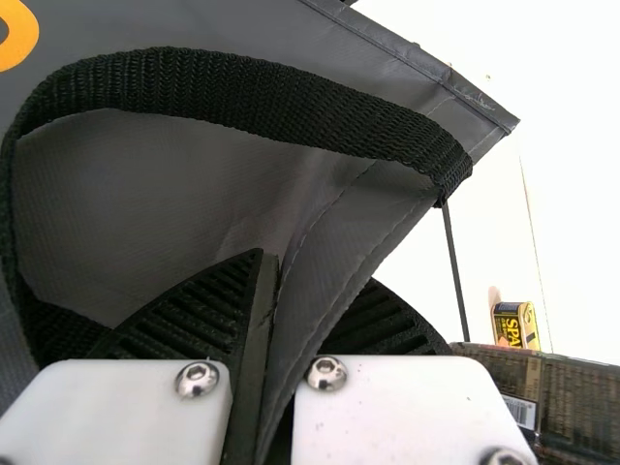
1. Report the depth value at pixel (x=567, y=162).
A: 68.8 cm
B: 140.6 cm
A: 68.8 cm
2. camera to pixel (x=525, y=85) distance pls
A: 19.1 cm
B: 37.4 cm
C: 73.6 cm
C: 73.6 cm
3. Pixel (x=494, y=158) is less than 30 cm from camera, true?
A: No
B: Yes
A: No
